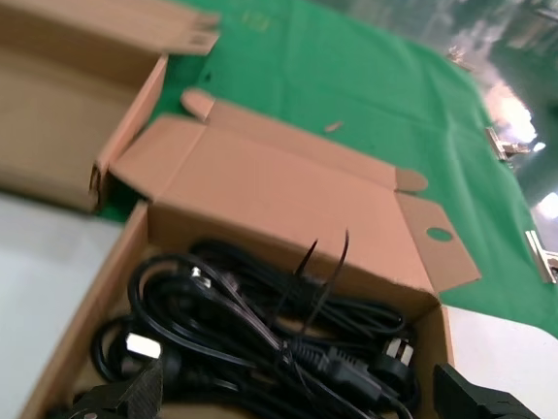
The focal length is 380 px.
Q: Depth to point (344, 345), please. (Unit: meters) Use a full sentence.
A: In camera coordinates, point (344, 345) has a depth of 0.295 meters.
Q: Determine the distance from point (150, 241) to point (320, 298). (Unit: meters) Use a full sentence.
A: Point (150, 241) and point (320, 298) are 0.141 meters apart.
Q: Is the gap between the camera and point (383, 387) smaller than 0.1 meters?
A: no
